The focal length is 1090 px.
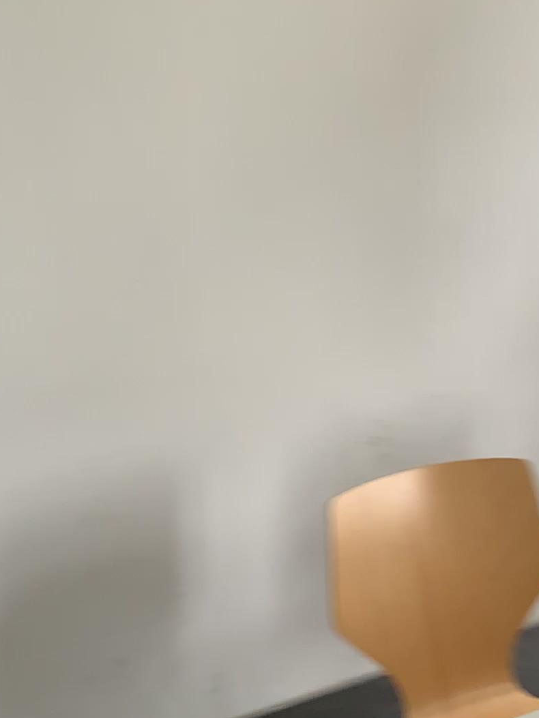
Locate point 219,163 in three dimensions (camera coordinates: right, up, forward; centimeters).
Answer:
(-10, 40, 223)

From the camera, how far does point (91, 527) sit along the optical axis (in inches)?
90.9

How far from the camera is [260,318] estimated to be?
2.36m

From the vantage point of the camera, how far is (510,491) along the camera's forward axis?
6.49 ft

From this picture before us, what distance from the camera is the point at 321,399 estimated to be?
2.49 m

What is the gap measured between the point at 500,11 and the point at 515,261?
590 millimetres

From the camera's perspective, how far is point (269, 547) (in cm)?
253

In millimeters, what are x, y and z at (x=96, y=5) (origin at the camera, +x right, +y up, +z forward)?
(-327, 666, 2031)

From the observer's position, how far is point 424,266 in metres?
2.52

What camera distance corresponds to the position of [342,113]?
2325 millimetres

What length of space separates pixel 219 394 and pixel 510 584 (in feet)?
2.43

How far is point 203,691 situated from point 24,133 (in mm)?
1335

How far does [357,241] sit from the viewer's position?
2423 mm

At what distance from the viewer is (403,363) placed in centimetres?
256

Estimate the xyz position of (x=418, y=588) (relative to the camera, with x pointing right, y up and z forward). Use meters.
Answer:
(0.26, -0.40, 1.91)
